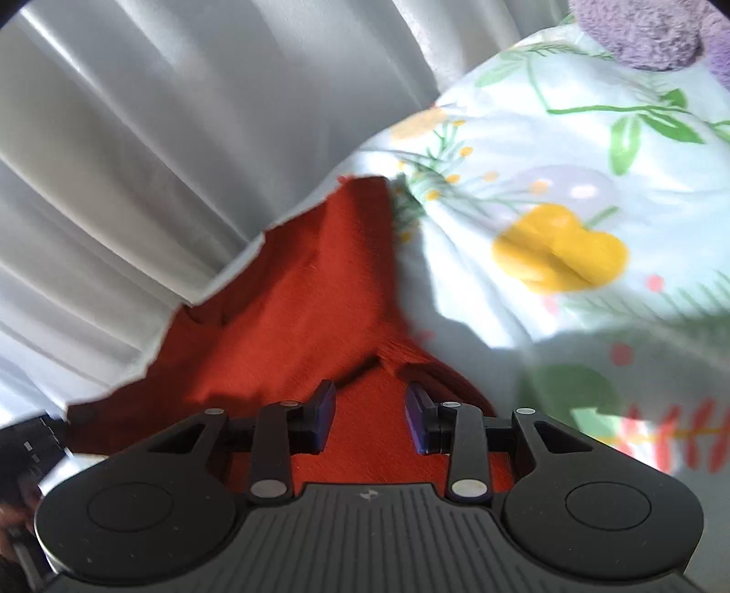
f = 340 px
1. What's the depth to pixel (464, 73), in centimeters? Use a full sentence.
In camera coordinates, pixel (464, 73) has a depth of 36.0 centimeters.
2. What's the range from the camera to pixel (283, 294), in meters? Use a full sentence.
From where the picture was taken, pixel (283, 294) is about 0.287 meters away.
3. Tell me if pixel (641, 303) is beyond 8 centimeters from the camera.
Yep
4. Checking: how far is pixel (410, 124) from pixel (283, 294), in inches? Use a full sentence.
Measured in 3D, the distance from pixel (410, 124) to pixel (283, 294) is 8.9 inches.
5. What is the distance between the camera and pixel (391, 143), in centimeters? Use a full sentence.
The distance from the camera to pixel (391, 143) is 33.4 centimeters.
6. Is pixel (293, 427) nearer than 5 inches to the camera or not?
Yep
